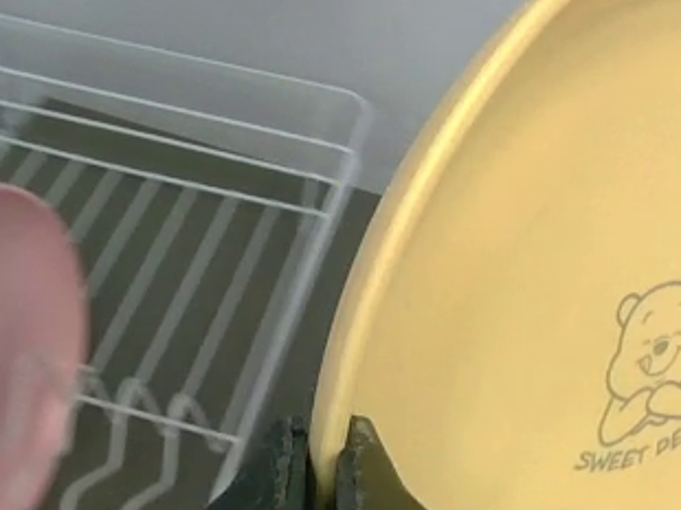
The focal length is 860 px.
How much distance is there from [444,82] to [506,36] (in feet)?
1.534

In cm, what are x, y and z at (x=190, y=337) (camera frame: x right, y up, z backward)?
(-9.7, -5.4, -55.1)

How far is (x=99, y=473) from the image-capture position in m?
0.481

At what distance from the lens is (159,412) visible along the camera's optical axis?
513 mm

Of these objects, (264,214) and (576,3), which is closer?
(576,3)

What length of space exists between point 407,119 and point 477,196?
462 mm

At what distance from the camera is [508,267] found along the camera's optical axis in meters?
0.164

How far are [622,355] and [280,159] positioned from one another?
1.600ft

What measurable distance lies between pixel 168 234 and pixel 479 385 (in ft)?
1.516

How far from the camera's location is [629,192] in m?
0.176

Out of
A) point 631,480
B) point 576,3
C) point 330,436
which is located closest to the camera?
point 330,436

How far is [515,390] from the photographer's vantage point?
0.570 feet

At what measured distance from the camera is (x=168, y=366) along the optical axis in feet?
1.755

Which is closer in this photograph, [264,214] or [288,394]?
[288,394]

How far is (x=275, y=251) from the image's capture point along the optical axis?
60.9 centimetres

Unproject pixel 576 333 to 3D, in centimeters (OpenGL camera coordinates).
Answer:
(4.9, -1.6, -18.0)

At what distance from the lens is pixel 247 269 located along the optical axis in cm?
59.4

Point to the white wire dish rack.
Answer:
(179,220)
